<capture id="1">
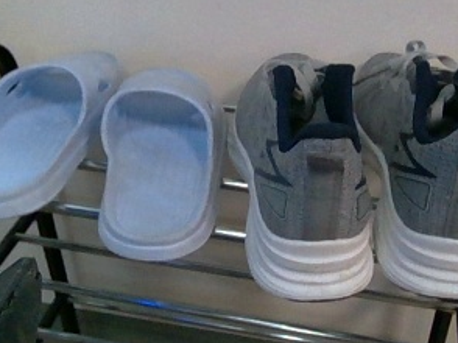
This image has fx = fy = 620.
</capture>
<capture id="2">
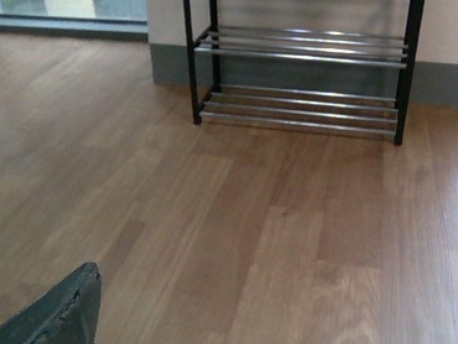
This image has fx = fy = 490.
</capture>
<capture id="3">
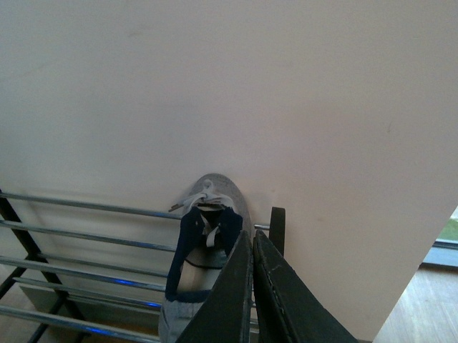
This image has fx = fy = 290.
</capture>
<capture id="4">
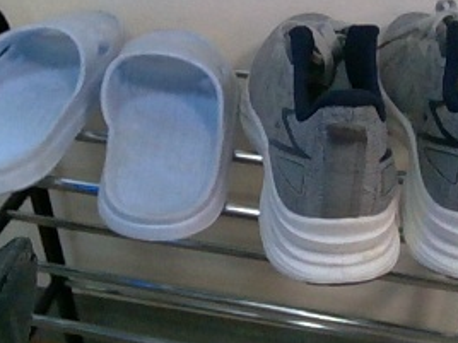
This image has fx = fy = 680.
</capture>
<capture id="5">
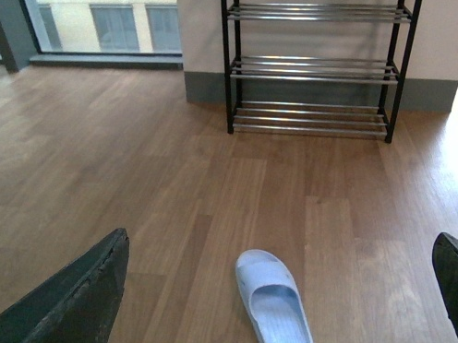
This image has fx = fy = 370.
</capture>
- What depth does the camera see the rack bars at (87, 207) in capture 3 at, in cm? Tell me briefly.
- 48 cm from the camera.
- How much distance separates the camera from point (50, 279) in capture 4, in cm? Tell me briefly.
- Looks like 83 cm.
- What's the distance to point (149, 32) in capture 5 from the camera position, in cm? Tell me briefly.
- Looks like 169 cm.
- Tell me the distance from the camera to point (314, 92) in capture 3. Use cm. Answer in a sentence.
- The depth is 34 cm.
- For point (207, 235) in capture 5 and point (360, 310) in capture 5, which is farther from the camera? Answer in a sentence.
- My answer is point (207, 235) in capture 5.
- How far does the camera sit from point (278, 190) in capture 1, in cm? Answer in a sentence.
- That's 39 cm.
